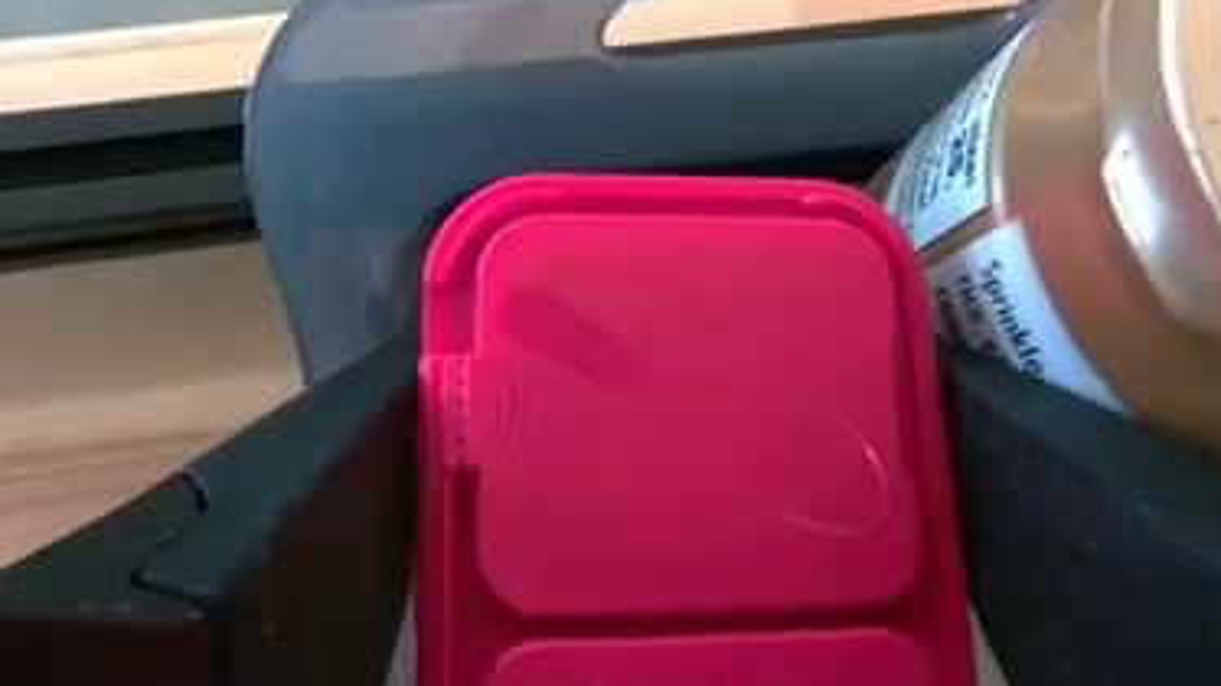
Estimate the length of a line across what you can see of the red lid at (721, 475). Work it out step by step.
Real span ≈ 4.6 cm
Edges: (422, 475), (951, 475)
Apparent span = 951 − 422 = 529 px
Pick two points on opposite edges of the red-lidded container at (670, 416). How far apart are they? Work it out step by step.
Real span ≈ 4.6 cm
Edges: (419, 475), (951, 475)
Apparent span = 951 − 419 = 532 px
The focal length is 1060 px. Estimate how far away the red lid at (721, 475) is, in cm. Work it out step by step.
Depth = focal length × real span / apparent span = 1060 × 4.6 / 529 = 9.2 cm
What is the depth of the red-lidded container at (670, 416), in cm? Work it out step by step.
Depth = focal length × real span / apparent span = 1060 × 4.6 / 532 = 9.2 cm
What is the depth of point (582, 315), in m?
0.09
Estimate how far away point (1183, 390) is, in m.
0.08
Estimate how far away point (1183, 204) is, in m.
0.07
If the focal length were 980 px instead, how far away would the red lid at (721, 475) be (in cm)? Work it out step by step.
Depth = focal length × real span / apparent span = 980 × 4.6 / 529 = 8.5 cm
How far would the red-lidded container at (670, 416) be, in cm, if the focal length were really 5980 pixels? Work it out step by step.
Depth = focal length × real span / apparent span = 5980 × 4.6 / 532 = 51.7 cm
